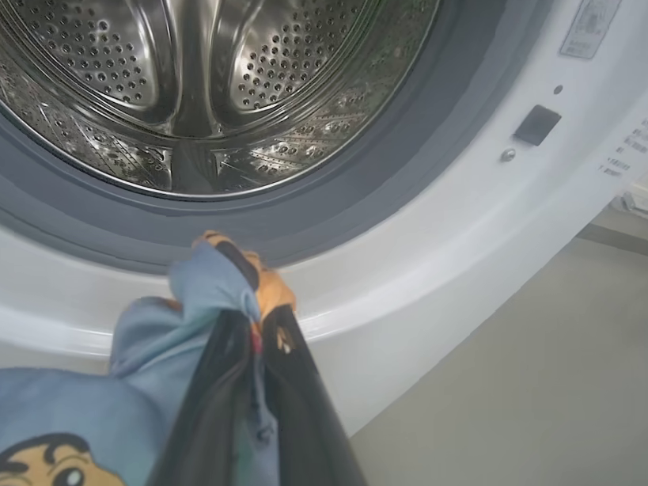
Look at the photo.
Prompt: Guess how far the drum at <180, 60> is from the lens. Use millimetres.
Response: Its depth is about 461 millimetres.

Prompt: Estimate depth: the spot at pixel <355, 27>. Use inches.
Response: 19.6 inches from the camera.

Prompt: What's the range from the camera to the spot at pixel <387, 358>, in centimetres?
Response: Looks like 39.5 centimetres.

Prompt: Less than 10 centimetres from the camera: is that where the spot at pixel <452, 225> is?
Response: Nope.

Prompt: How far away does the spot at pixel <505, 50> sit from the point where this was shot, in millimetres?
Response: I'd say 215 millimetres.

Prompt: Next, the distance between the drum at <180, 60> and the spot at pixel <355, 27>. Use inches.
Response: 8.8 inches

